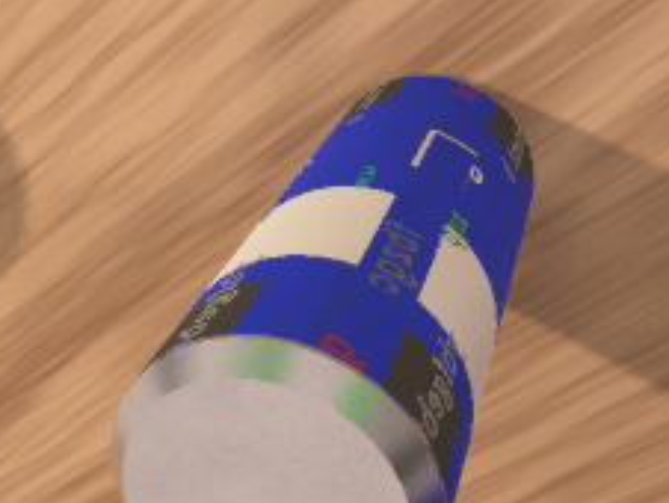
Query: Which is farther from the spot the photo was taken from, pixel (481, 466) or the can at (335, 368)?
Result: Between pixel (481, 466) and the can at (335, 368), the one lying at greater depth is pixel (481, 466).
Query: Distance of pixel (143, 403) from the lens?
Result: Pixel (143, 403) appears at a camera distance of 15.9 centimeters.
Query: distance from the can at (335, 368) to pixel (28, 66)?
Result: The distance from the can at (335, 368) to pixel (28, 66) is 18.2 centimeters.
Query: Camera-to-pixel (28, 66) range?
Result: The camera's distance to pixel (28, 66) comes out to 29.5 centimeters.
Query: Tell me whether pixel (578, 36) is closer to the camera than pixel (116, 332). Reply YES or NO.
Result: YES
